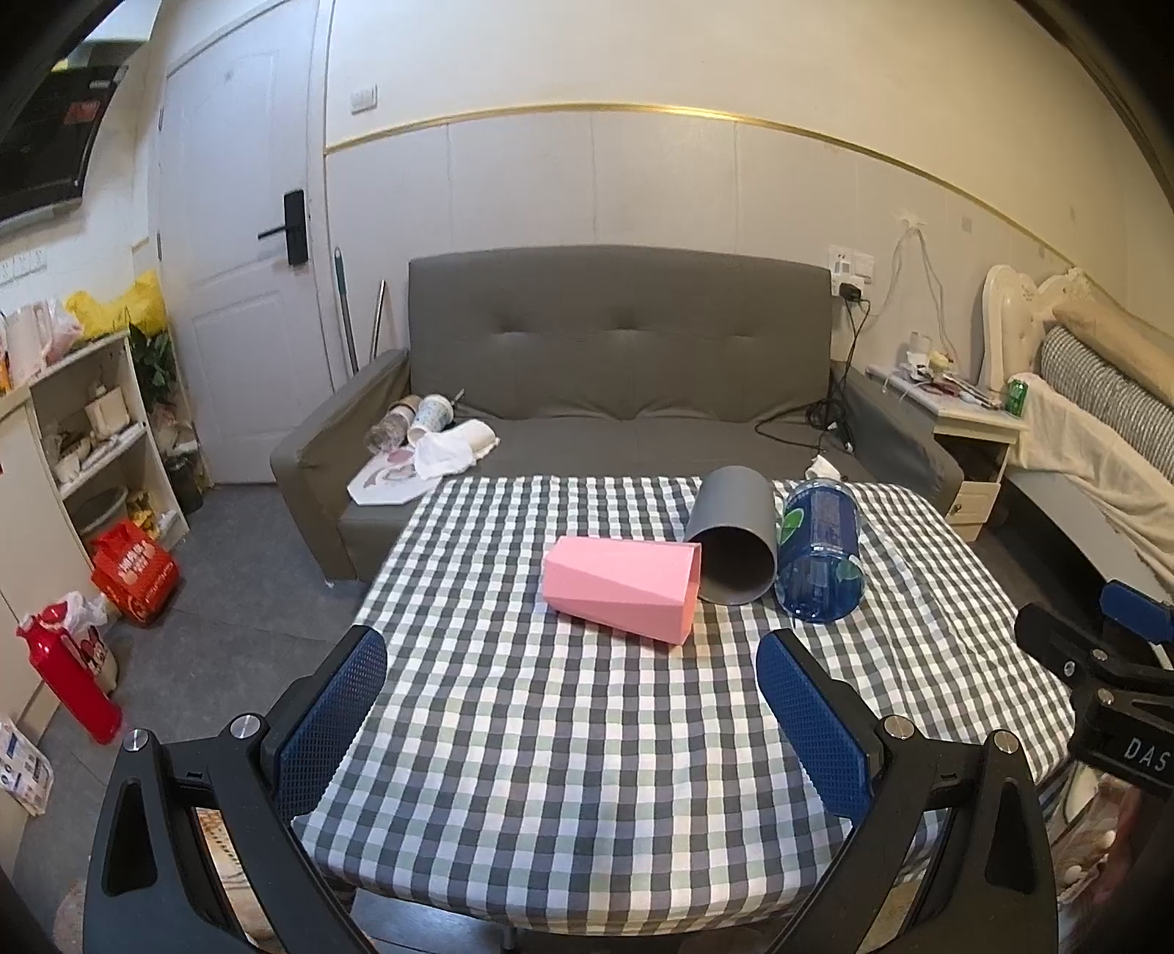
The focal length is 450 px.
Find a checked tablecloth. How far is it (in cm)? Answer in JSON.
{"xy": [557, 742], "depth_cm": 22.2}
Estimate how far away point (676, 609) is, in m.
0.25
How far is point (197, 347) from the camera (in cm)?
122.1
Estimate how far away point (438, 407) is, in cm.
103.5
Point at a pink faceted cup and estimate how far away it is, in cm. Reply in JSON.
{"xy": [622, 596], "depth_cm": 26.4}
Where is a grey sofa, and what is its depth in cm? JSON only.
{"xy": [624, 352], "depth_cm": 108.3}
